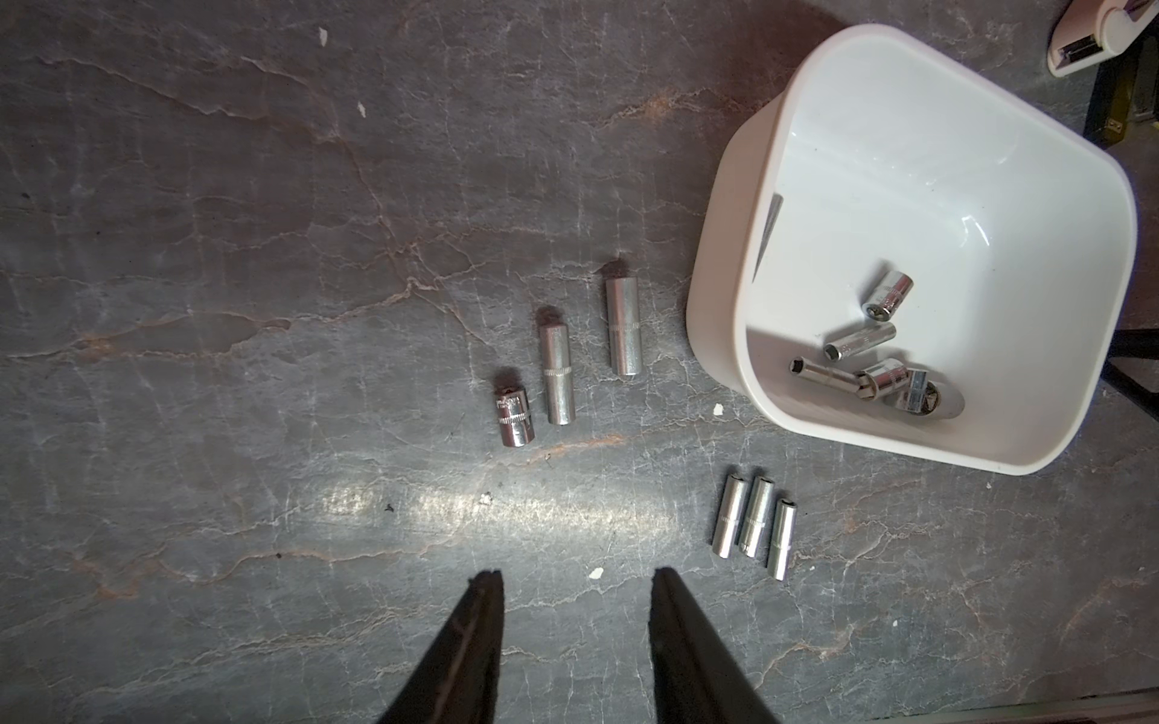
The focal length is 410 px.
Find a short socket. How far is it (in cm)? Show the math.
Position in the image: (517, 431)
Edges: (509, 388), (520, 446)
Apparent span = √((520 − 509)² + (446 − 388)²) = 59 px
True span ≈ 2.8 cm
Depth = focal length × true span / apparent span = 410 × 2.8 / 59 = 19.5 cm
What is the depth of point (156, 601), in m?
0.182
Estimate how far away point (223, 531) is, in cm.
18.6
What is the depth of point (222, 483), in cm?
18.3
